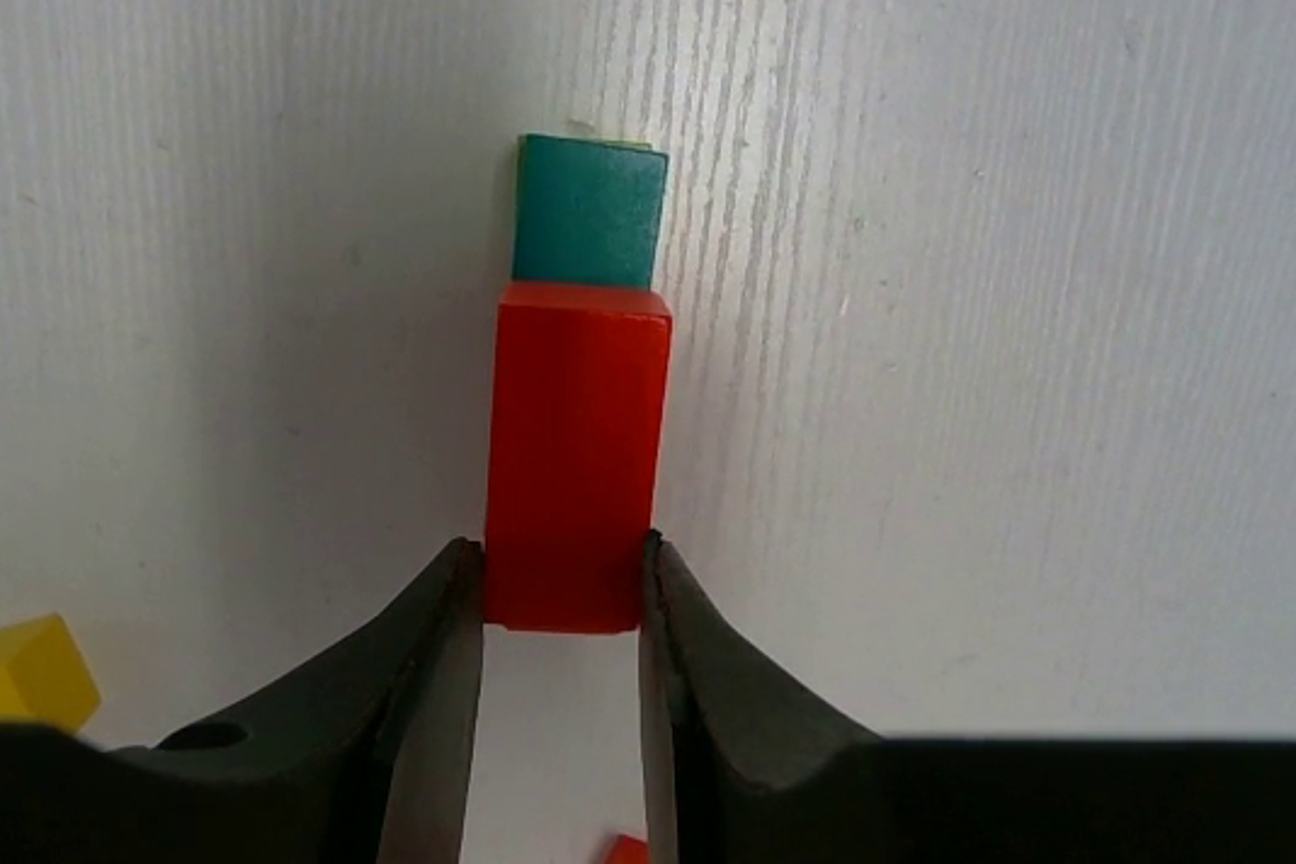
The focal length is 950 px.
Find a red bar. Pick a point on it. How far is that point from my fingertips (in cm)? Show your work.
Where the fingertips would meet: at (564, 562), depth ≈ 14.9 cm
Red bar: at (576, 442), depth ≈ 13.9 cm
Ahead = object depth - fingertip depth = 13.9 - 14.9 = -1.0 cm
Right of the fingertips ≈ 0.2 cm
Down from the fingertips ≈ -1.9 cm
Straight-line distance = √(ahead² + right² + down²) = √((-1.0)² + 0.2² + (-1.9)²) = 2.2 cm
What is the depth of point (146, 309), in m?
0.203
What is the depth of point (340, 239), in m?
0.201
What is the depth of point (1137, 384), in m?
0.219
